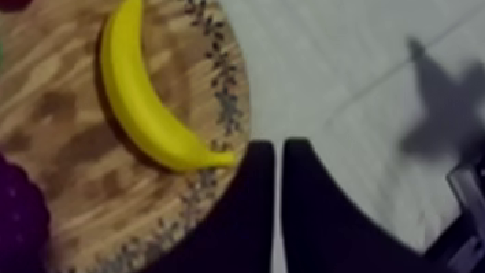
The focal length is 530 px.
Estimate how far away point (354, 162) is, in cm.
48.4
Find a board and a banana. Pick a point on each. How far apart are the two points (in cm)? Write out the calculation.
Board: at (58, 95), depth ≈ 39.6 cm
Banana: at (134, 91), depth ≈ 38.8 cm
Difference in the image plane ≈ 6.7 cm
Depth difference = 39.6 - 38.8 = 0.8 cm
Distance = √(difference in the image plane² + depth difference²) = √(6.7² + 0.8²) = 6.7 cm
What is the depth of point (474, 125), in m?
0.571
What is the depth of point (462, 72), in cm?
59.4
